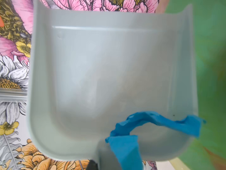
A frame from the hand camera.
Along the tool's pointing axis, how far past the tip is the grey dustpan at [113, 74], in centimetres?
4.0 cm
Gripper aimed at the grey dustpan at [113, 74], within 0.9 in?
no
